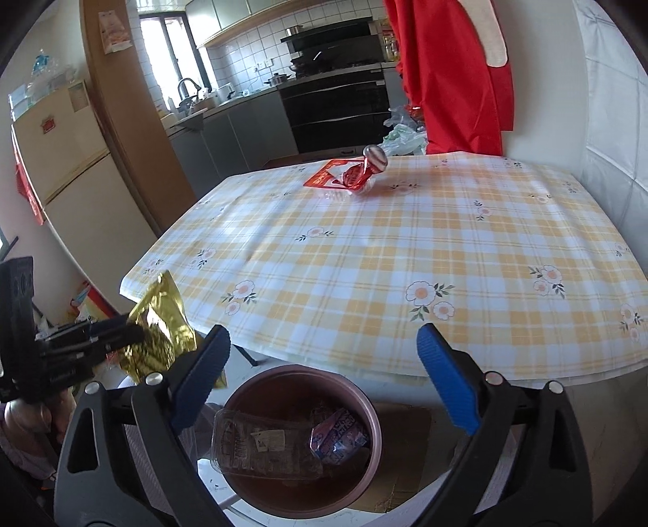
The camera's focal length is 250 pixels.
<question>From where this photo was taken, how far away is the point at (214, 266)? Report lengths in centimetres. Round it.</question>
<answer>The point at (214, 266) sits about 46 cm away.</answer>
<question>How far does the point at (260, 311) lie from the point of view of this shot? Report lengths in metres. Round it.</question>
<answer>Around 0.34 m.</answer>
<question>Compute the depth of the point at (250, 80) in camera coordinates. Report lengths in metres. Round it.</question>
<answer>Depth: 2.21 m.</answer>
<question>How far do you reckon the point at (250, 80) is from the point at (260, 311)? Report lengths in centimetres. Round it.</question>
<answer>Close to 292 cm.</answer>
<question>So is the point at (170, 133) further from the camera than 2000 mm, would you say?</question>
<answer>no</answer>
